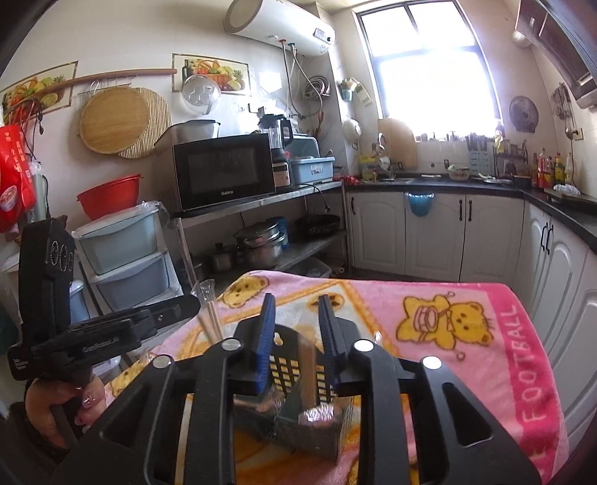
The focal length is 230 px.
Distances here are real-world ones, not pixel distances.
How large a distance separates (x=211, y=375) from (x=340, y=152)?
1.917 metres

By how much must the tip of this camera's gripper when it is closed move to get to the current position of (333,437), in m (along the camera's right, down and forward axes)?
(0.032, 0.136, 0.020)

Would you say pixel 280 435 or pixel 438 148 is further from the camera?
pixel 438 148

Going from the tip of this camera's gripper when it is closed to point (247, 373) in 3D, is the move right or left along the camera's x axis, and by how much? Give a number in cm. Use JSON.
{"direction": "left", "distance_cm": 1.8}

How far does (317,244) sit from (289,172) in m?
0.479

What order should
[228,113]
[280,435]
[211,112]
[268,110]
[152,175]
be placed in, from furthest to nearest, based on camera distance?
1. [268,110]
2. [228,113]
3. [211,112]
4. [152,175]
5. [280,435]

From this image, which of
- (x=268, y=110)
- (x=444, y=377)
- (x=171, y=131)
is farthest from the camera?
(x=268, y=110)

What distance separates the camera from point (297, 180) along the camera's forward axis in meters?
1.290

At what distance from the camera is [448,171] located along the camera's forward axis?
1371 millimetres

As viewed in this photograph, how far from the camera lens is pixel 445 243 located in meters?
1.217

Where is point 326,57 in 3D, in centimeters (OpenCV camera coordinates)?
(26.0, -162.1, 146.8)

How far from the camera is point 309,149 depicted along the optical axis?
157.0 centimetres

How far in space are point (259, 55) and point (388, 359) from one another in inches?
76.44

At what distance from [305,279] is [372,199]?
1011mm

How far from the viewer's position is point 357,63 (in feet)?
5.234

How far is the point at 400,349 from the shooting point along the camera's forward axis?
0.340 m

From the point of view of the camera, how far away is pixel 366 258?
1649 millimetres

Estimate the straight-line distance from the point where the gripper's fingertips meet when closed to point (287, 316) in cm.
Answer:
39.5

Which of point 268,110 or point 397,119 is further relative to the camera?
point 397,119

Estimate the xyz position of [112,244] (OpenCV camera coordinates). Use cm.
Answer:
(-59.9, -0.4, 56.9)

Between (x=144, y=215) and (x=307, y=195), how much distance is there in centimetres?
131.9

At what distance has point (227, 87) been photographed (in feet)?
3.810

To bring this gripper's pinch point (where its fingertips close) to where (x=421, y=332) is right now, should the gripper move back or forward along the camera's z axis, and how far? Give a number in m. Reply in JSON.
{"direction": "forward", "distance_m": 0.235}

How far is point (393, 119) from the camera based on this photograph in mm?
1618

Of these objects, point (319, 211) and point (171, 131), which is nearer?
point (171, 131)

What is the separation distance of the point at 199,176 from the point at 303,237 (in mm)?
880

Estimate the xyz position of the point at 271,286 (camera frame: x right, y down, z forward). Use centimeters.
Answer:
(-7.3, 11.8, 65.5)
